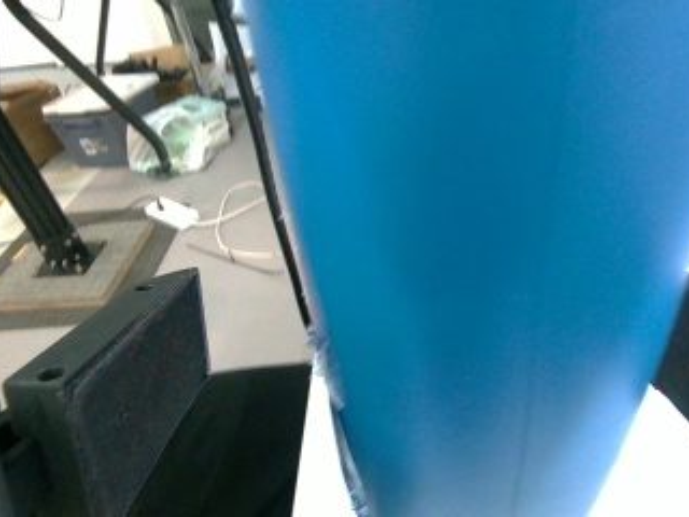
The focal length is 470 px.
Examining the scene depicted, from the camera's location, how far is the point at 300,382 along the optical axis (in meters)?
0.462

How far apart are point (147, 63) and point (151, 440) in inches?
133.71

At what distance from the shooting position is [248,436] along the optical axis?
420mm

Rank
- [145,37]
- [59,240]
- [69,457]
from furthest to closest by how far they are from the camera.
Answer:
[145,37], [59,240], [69,457]

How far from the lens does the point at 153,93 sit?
8.208 ft

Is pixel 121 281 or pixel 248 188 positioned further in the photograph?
pixel 248 188

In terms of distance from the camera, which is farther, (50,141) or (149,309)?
(50,141)

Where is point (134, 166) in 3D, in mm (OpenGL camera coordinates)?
(-972, 427, -2254)

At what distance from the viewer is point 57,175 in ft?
7.633

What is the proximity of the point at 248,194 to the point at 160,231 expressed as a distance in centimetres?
37.2

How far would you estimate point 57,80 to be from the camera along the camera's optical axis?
3.010 metres

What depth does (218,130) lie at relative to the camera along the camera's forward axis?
7.779ft

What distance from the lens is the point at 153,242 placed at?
176.9 cm

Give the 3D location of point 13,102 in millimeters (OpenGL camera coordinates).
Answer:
(-1535, 729, -2292)

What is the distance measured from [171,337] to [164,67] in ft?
10.957

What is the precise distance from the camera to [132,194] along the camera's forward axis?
2.083m

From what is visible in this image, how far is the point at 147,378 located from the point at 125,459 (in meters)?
0.012

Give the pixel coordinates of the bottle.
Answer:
[496,235]
